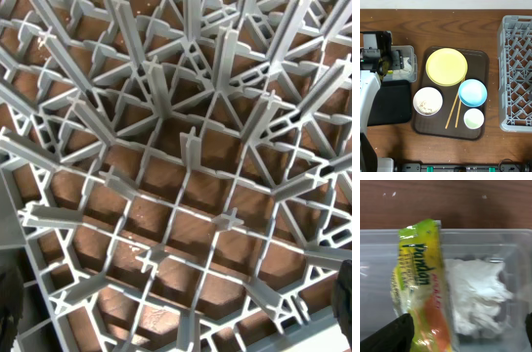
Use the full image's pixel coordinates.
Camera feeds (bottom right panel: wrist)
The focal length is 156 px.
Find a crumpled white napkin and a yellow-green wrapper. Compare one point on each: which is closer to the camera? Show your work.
Crumpled white napkin: pixel (477, 297), depth: about 21.5 cm
Yellow-green wrapper: pixel (422, 285), depth: about 13.4 cm
Compare the depths: 13.4 < 21.5
Closer to the camera: yellow-green wrapper
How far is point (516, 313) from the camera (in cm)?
23.6
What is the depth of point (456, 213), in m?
0.27
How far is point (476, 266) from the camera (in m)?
0.21
